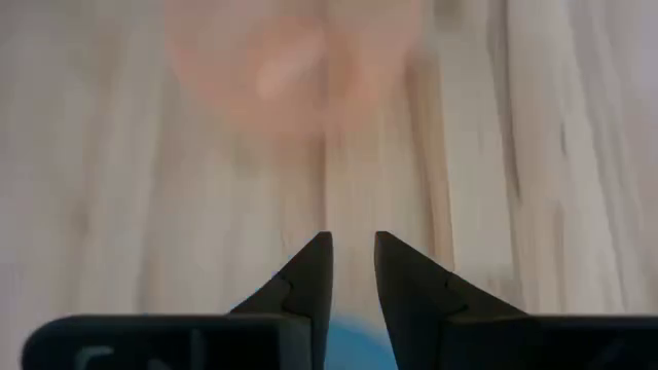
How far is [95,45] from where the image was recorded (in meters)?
0.312

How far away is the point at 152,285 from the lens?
25.0cm

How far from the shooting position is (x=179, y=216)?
0.264m

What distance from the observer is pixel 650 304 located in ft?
0.774

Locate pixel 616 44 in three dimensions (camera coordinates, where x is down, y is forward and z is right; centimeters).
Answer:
(-12.6, 29.2, 25.5)

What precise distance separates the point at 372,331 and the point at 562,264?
14.9cm

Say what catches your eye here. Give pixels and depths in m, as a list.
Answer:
- pink-orange bowl [299, 62]: 0.296 m

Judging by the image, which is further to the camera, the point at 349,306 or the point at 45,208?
the point at 45,208

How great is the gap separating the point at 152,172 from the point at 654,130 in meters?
0.413

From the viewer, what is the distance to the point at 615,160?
0.264 meters

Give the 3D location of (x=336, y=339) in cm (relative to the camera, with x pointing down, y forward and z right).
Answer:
(10.8, 23.5, 0.6)

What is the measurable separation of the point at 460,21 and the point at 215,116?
236 millimetres

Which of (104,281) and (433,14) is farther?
(433,14)

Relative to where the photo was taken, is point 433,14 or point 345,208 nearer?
point 345,208

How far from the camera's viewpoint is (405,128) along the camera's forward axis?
276 mm

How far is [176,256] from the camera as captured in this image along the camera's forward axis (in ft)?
0.838

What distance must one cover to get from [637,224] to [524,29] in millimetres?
187

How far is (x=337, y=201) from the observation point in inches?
10.30
